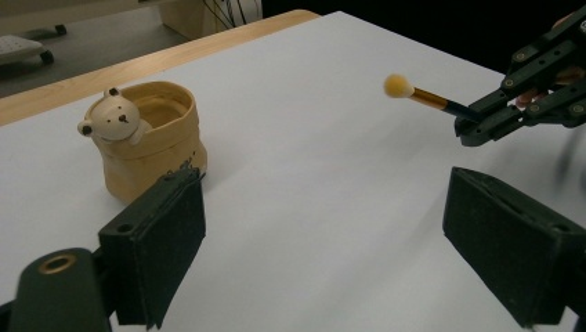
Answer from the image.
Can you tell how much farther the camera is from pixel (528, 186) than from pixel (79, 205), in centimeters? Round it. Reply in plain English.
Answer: The gap is 6 centimeters.
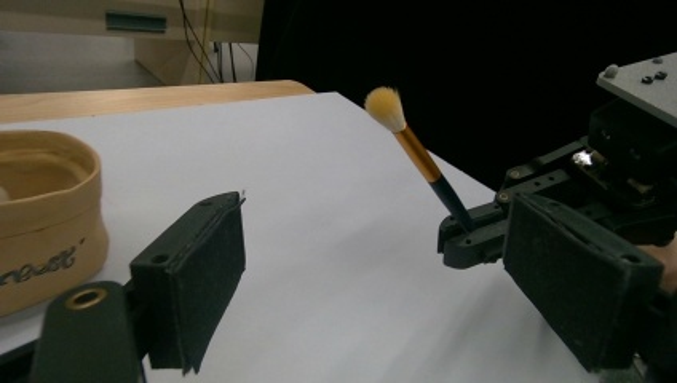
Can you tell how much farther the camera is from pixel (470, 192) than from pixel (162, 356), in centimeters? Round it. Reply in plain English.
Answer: The gap is 42 centimeters.
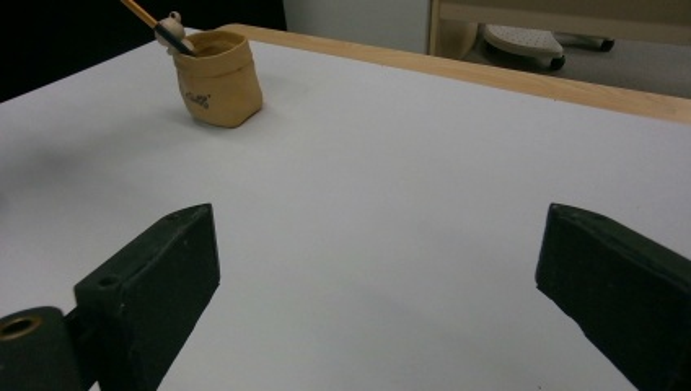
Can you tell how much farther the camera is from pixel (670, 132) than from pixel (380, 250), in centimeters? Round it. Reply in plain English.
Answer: The gap is 6 centimeters.
